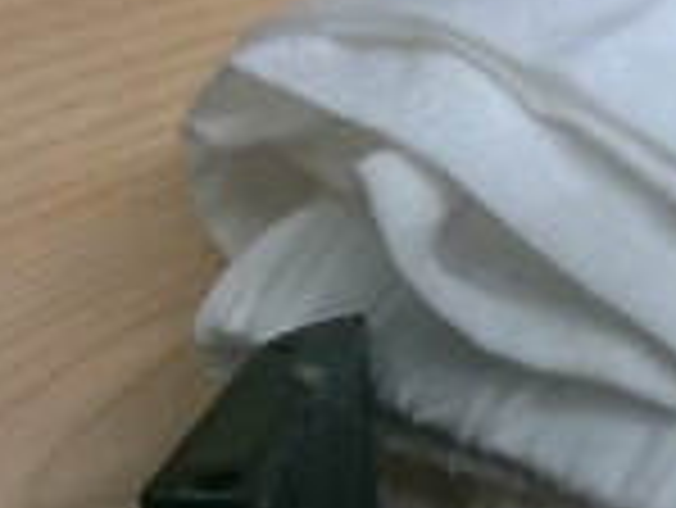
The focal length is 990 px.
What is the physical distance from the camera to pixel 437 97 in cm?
10.0

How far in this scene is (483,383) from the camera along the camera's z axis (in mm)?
95

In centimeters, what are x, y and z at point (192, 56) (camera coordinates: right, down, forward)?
(-2.2, -3.1, 16.9)

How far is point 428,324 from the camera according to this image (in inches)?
3.92

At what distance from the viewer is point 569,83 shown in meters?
0.10

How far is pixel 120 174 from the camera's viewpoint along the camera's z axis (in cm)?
15.5

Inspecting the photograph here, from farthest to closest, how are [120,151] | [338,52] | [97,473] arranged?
[120,151] → [97,473] → [338,52]

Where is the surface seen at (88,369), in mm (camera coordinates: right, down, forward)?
(-32, 16, 137)

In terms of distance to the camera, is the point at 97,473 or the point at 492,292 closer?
the point at 492,292

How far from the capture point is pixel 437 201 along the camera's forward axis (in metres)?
0.10

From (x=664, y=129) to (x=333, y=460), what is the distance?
0.154ft

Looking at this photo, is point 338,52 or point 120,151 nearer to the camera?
point 338,52

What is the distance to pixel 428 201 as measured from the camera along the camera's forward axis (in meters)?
0.10

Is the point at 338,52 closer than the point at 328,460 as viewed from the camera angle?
No

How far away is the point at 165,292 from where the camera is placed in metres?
0.14

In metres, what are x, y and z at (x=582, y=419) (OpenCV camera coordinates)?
(0.023, 0.016, 0.091)

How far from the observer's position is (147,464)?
5.09 inches

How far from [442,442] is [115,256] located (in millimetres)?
67

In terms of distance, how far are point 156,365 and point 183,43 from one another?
59 millimetres

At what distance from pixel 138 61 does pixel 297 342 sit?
0.284ft

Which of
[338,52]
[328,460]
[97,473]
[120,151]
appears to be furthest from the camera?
[120,151]

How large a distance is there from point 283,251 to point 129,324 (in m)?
0.04

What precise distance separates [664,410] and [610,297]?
1.2 centimetres
